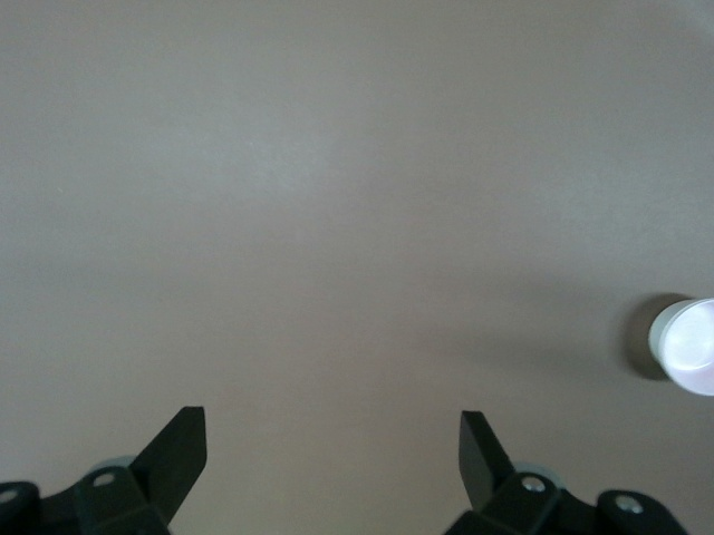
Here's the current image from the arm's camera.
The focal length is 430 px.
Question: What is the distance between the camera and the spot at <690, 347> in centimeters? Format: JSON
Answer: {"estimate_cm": 53.7}

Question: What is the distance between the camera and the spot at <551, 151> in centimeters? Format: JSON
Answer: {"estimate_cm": 54.5}

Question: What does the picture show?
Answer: A black two-fingered gripper is over a plain greyish surface, with a white, round, cup-like object at the right edge.

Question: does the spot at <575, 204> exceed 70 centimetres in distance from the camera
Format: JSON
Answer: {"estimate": false}

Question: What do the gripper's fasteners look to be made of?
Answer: They look like they are made of metal.

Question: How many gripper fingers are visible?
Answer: There are two gripper fingers visible.

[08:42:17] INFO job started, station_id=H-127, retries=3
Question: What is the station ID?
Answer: The station ID is H-127.

